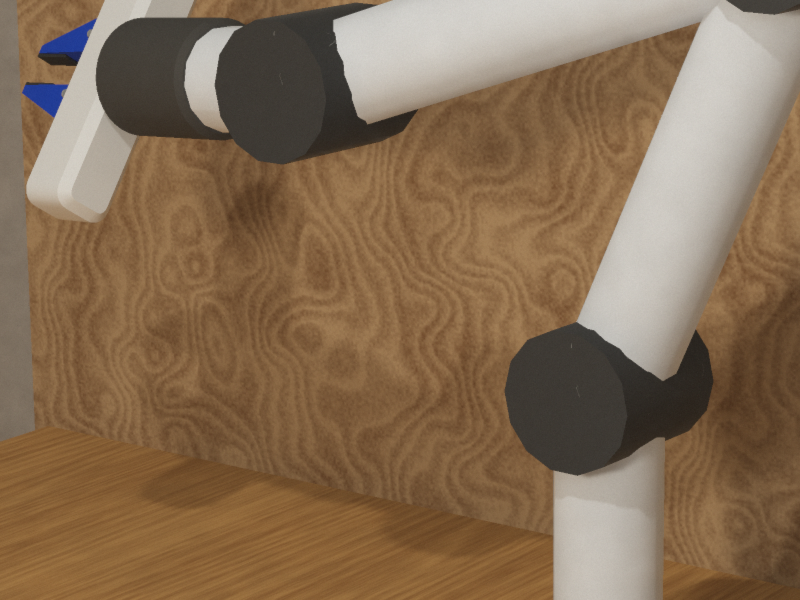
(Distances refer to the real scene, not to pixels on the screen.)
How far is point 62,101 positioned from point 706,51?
0.372 meters

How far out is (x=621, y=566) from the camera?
1.239 m

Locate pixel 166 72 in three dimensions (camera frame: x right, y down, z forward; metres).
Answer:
(-0.111, -0.108, 1.301)

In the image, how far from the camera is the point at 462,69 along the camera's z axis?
1.203m

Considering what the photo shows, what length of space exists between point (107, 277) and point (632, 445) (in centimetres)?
56.1

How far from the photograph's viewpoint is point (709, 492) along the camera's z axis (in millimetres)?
1459

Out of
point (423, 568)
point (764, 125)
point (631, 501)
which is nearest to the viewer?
point (764, 125)

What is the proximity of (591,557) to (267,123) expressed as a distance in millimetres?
245

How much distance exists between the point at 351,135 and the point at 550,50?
11.2cm

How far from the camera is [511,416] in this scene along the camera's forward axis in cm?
123.8

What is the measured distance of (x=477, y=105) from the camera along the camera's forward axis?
150.0cm

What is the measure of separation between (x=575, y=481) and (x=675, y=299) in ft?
0.329

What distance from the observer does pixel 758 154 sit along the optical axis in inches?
45.91

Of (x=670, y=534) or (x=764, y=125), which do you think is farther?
(x=670, y=534)

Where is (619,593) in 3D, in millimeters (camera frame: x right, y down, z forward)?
(99, 133, 1242)

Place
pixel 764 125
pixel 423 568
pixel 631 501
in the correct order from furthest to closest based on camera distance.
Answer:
pixel 423 568 > pixel 631 501 > pixel 764 125

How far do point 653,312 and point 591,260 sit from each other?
0.914 ft

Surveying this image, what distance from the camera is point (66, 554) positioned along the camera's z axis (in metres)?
1.503

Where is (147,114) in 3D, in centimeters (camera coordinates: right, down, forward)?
(-12.2, -9.0, 132.4)

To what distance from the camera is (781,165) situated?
1.394 metres

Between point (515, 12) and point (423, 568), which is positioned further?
point (423, 568)

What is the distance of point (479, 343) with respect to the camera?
60.29 inches
